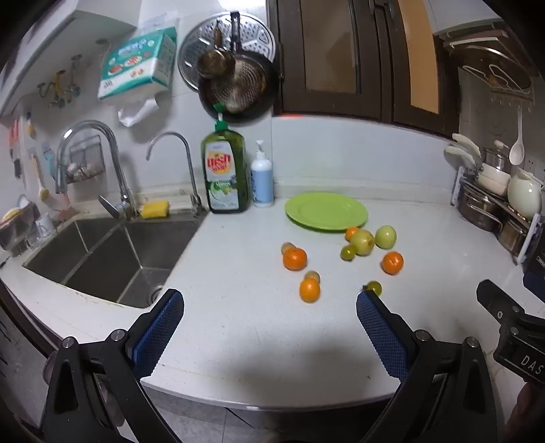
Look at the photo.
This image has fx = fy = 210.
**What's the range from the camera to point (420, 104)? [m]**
0.510 m

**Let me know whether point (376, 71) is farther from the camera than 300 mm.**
yes

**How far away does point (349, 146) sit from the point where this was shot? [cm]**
57.0 cm

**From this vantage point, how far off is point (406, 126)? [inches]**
22.1 in

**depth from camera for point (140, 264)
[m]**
0.682 m

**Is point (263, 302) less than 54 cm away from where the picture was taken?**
yes

